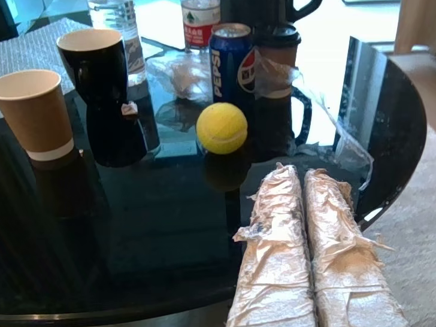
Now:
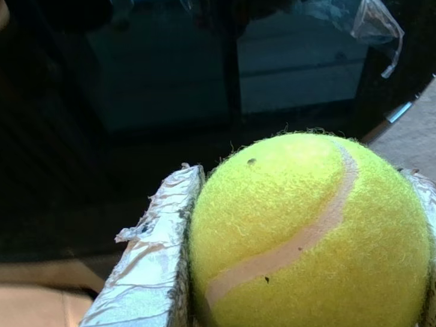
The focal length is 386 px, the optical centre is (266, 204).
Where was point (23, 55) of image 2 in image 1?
[81, 173]
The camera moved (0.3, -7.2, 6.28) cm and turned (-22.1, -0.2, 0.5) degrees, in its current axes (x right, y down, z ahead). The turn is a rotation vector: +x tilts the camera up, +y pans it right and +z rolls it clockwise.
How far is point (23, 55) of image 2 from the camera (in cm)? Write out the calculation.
Match in image 1: (81, 173)
Lens distortion: small
With the camera's turn undone = (81, 173) rotated by (22.1, 0.2, -0.5) degrees = (61, 12)
Disparity in y = 12 - 55 = -43 px
Pixels from centre = 12 - 204 = -192 px
Depth = (focal length * move down - pixels from centre * move ahead) / disparity = (386 * (-7.2) - (-192) * 6.28) / (-43) = (-2779.2 - (-1205.76)) / (-43) = -1573.44 / (-43) = 36.6 cm
